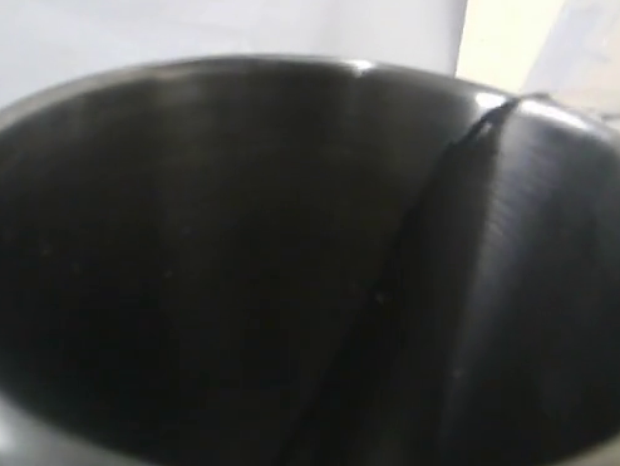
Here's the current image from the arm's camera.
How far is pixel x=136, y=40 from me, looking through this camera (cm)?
40.1 centimeters
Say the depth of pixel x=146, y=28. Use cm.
40.5 centimeters
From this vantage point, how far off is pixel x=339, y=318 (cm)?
14.3 centimeters
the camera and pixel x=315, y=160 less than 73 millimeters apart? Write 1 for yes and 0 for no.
0
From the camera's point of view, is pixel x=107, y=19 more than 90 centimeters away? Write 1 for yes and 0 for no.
0
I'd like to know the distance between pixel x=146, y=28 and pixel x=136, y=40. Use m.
0.012 meters
